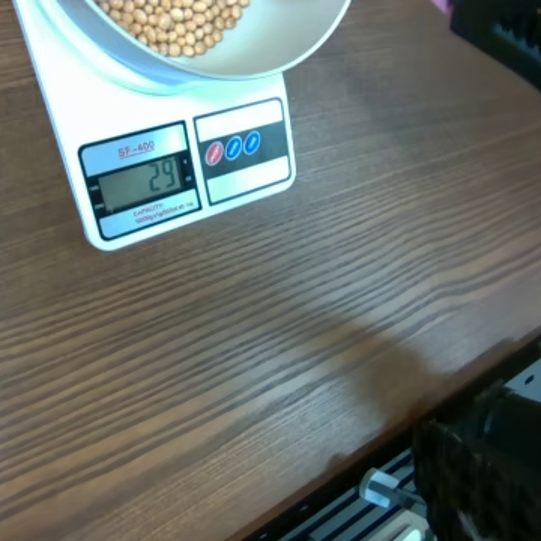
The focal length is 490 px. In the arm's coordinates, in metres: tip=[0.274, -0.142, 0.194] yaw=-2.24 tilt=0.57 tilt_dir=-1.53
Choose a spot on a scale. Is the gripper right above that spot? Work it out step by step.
Scale: pixel (178, 148)
Going straight down, the gripper lands at: (42, 297)
Gap right in the image ≈ 0.077 m
Gap up in the image ≈ 0.089 m
Image right, in the arm's axes = (cos(yaw), sin(yaw)) = (cos(-2.24), sin(-2.24)) = (-0.620, -0.784)
Image up, in the arm's axes = (-sin(yaw), cos(yaw)) = (0.784, -0.620)
Move = gap right · image right + gap up · image up = 0.077 · (-0.620, -0.784) + 0.089 · (0.784, -0.620) = (0.022, -0.116) m
Target = tip + move = (0.274, -0.142) + (0.022, -0.116) = (0.296, -0.258) m
Length of the move = √(0.022² + (-0.116)²) = 0.118 m
Lined up (within 0.02 m)? 0.118 ≥ 0.02, so no
